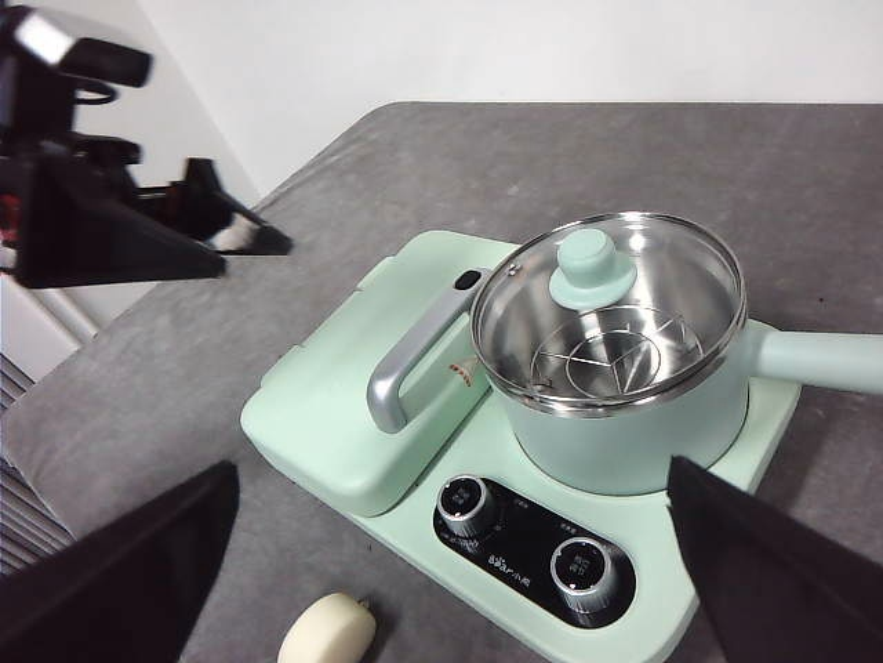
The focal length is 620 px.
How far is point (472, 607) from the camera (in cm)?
37.1
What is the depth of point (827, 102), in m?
0.658
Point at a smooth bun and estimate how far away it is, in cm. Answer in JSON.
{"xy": [329, 631], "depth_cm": 39.1}
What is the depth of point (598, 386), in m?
0.357
